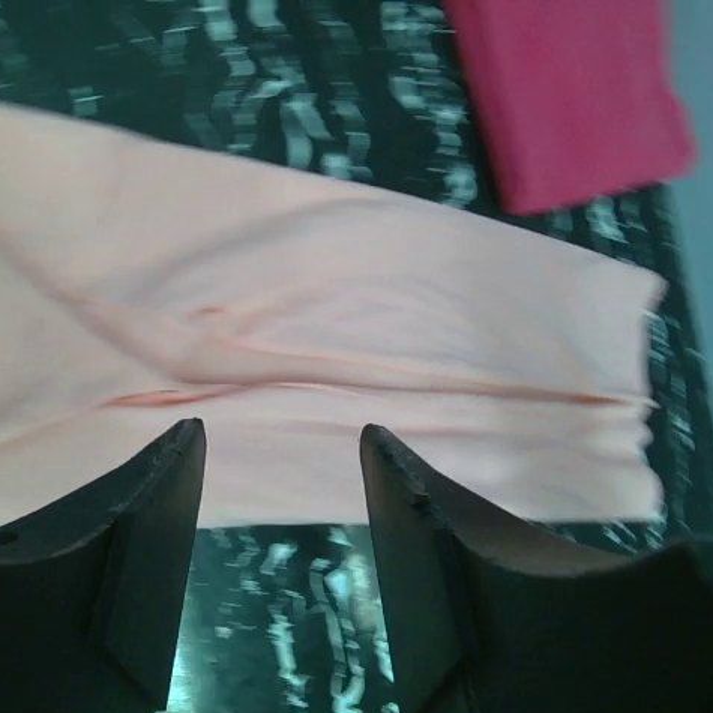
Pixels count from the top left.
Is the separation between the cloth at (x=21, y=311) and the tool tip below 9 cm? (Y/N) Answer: N
